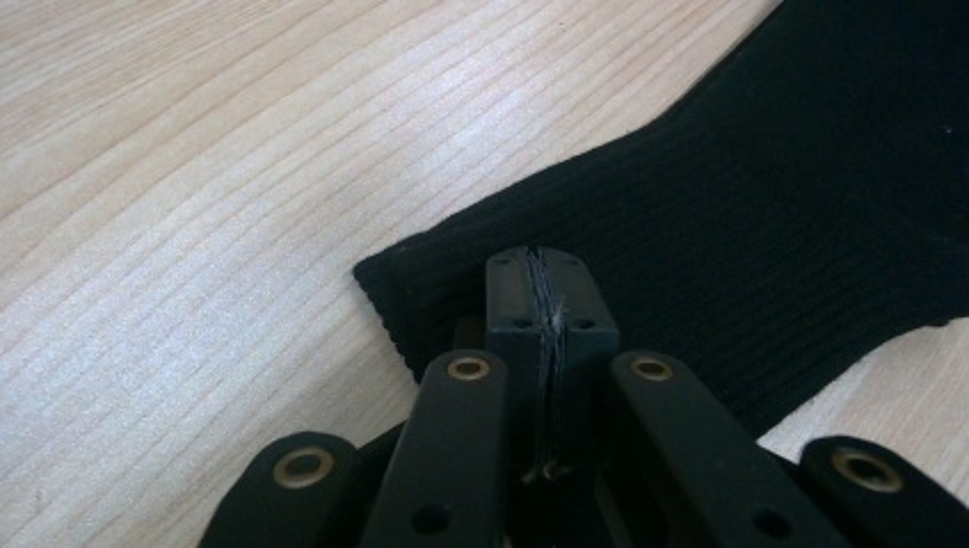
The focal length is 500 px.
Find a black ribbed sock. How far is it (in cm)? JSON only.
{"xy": [762, 222], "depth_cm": 11.8}
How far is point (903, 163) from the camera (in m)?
0.139
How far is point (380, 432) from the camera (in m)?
0.104
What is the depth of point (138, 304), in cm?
10.8
